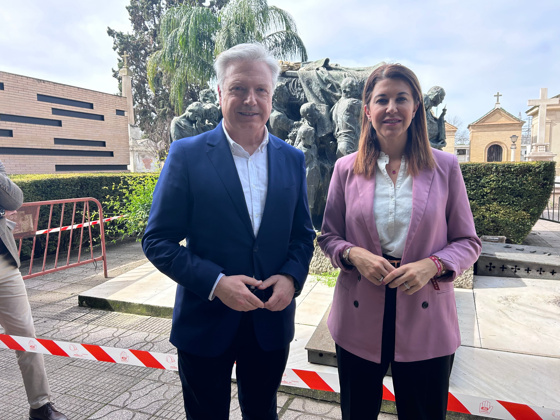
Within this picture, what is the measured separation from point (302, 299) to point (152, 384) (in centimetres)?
179

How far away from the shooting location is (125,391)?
2598 mm

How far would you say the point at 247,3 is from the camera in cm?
1367

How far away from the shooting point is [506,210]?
7.21 meters

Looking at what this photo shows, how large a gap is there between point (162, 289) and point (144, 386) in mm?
1785

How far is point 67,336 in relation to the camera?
137 inches

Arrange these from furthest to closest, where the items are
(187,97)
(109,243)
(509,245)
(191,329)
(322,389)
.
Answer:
1. (187,97)
2. (109,243)
3. (509,245)
4. (322,389)
5. (191,329)

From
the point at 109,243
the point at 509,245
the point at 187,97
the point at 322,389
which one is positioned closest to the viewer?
the point at 322,389

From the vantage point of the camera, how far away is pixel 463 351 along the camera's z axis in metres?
2.77

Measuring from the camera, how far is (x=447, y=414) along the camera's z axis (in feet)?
7.23

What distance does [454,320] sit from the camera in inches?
58.7

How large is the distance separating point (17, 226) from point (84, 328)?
1.62 m

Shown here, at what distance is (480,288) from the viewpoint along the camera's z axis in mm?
4125

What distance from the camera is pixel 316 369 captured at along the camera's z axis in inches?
103

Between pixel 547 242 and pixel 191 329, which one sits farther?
pixel 547 242

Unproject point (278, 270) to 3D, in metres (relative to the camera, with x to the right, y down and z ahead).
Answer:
(-0.01, 0.25, 1.50)

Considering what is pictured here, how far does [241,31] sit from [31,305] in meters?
12.3

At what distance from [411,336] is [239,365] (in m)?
0.72

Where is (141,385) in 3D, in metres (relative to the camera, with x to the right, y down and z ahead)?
(-1.02, 1.29, 2.66)

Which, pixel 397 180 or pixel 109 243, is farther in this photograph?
pixel 109 243

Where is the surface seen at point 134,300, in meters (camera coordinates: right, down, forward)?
(-1.61, 1.01, 4.01)

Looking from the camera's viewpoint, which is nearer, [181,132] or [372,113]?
[372,113]

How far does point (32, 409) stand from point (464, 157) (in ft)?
145
